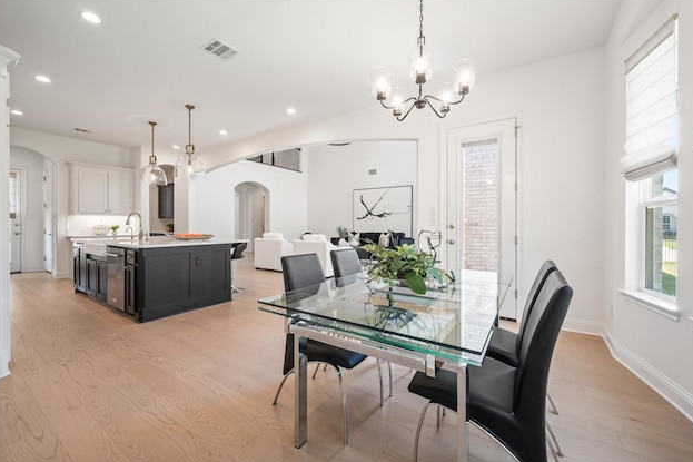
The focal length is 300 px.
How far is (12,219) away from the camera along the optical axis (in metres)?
6.67

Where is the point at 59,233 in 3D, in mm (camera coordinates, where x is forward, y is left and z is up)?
(6087, 5820, -45)

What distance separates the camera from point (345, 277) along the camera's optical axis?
2.48m

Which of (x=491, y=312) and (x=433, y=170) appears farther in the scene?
(x=433, y=170)

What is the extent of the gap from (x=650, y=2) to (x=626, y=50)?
1.48ft

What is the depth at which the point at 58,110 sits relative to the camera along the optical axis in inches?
185

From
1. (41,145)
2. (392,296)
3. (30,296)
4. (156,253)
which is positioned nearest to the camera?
(392,296)

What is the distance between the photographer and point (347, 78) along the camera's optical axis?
12.3 feet

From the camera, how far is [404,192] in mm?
9273

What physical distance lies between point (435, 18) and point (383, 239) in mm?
2090

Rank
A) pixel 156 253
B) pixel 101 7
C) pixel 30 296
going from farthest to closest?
pixel 30 296, pixel 156 253, pixel 101 7

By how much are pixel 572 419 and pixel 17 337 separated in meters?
4.74

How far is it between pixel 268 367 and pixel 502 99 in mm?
3843

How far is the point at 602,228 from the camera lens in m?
3.11

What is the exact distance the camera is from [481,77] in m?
3.73

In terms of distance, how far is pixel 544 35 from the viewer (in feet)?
9.57

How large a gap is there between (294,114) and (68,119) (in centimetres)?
387

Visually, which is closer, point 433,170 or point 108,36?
point 108,36

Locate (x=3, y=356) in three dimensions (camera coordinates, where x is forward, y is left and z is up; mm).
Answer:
(2233, 2549, -935)

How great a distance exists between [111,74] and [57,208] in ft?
13.4

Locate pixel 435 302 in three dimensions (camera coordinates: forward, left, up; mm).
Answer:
(1766, -521, -416)

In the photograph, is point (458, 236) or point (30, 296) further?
point (30, 296)

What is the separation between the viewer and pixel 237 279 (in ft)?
20.4
